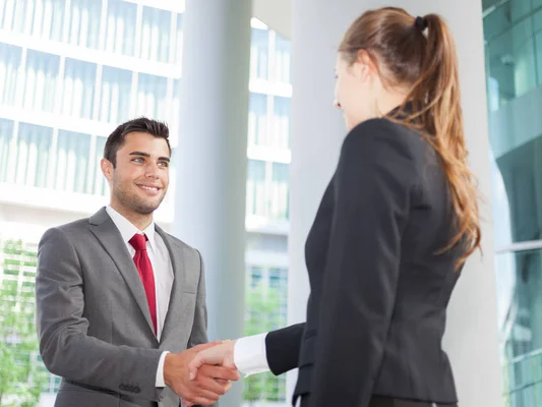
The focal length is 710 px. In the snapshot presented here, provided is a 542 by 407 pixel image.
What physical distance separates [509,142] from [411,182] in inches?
141

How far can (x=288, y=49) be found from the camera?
30.2 metres

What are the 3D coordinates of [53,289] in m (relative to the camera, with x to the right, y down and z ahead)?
(-0.76, 0.30, 2.48)

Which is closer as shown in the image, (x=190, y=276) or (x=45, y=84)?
(x=190, y=276)

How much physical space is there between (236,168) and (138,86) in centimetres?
2069

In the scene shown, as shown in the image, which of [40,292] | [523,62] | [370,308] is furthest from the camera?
[523,62]

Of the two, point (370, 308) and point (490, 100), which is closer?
point (370, 308)

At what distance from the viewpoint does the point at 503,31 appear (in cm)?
493

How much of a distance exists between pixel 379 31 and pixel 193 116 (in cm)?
309

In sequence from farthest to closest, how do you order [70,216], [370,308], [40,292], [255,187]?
1. [255,187]
2. [70,216]
3. [40,292]
4. [370,308]

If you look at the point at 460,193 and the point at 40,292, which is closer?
the point at 460,193

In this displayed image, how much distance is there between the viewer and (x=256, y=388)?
25.8 metres

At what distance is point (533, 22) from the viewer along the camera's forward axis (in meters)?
4.81

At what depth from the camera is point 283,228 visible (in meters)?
25.8

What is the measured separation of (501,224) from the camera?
4.67 metres

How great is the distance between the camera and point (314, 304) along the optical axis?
152 centimetres

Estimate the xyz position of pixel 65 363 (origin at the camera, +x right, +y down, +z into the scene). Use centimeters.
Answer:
(-71, 55, 246)

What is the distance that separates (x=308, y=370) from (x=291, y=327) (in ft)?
2.02

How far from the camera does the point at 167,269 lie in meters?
2.85

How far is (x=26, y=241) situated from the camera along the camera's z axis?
18660 millimetres

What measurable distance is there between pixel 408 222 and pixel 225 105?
3.34 meters

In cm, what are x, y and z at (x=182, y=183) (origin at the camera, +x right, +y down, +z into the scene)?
(-57, -13, 454)

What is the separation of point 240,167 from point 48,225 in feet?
57.2
